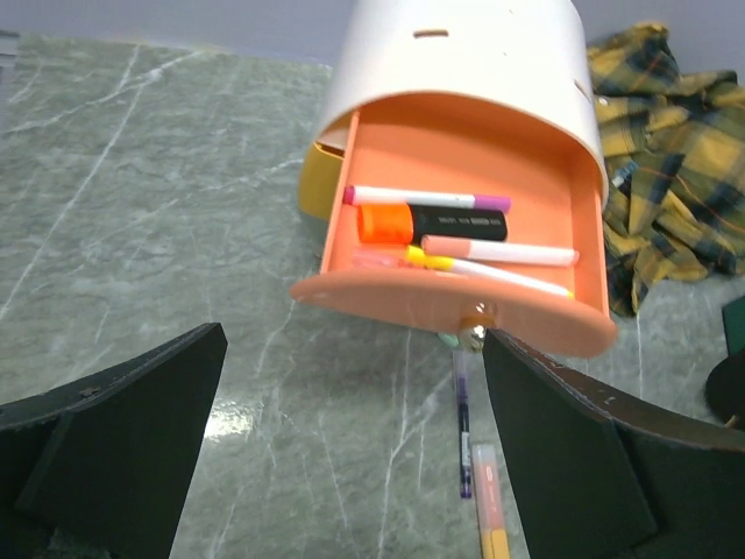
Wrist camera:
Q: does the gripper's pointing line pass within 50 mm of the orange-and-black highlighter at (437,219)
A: No
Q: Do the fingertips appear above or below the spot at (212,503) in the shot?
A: Above
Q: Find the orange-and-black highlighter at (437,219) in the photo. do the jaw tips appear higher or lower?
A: Lower
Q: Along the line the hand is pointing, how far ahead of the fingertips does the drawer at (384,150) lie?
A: About 197 mm
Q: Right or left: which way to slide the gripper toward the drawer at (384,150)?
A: Right
